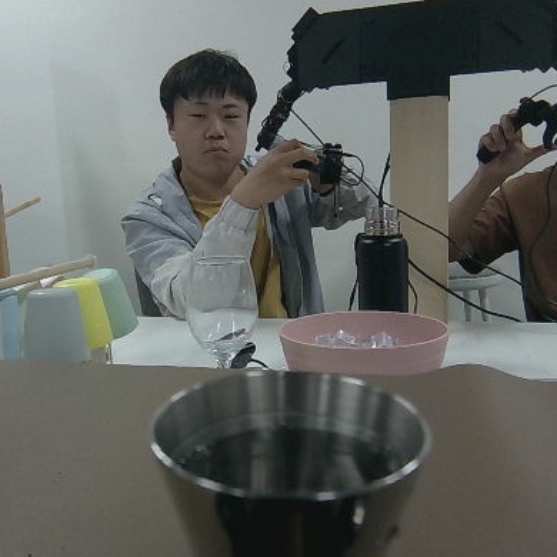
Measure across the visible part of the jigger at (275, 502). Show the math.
Actual size ≈ 6.8 cm
Opposite edges: (173, 502), (404, 502)
Size in the image = 404 - 173 = 231 px
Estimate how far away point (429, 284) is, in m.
1.128
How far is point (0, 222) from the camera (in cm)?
106.6
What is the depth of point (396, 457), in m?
0.223
